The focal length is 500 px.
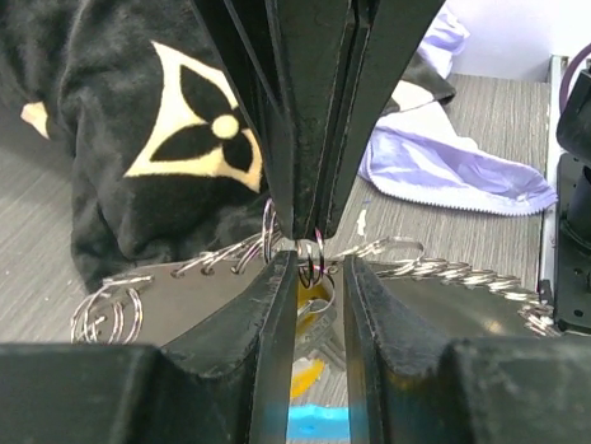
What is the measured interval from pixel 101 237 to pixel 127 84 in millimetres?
134

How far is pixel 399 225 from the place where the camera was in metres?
0.438

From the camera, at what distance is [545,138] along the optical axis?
50.0 centimetres

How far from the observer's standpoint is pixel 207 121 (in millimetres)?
397

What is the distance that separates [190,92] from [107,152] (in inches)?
3.29

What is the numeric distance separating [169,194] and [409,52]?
0.324 m

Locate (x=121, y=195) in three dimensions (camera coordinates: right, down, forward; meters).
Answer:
(-0.139, -0.022, 0.406)

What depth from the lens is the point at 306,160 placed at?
0.121 meters

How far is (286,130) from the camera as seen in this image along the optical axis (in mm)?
122

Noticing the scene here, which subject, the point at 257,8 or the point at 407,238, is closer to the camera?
the point at 257,8

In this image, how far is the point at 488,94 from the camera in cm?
56.5

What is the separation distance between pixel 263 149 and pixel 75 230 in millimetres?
355

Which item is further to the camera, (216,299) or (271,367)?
(216,299)

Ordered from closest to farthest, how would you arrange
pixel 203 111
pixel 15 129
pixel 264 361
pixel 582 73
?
1. pixel 264 361
2. pixel 582 73
3. pixel 203 111
4. pixel 15 129

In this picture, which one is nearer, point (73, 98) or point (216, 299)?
point (216, 299)

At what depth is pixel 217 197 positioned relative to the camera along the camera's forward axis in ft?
1.442

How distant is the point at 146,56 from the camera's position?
38.6cm

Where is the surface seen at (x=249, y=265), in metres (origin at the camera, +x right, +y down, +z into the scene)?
(-0.014, 0.013, 0.154)

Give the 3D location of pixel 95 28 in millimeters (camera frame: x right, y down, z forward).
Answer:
(-155, -150, 389)

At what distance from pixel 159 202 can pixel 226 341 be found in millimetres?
338

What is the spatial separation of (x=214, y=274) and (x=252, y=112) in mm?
51

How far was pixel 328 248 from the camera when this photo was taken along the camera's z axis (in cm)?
43.1

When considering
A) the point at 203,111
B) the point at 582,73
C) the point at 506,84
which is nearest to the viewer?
the point at 582,73
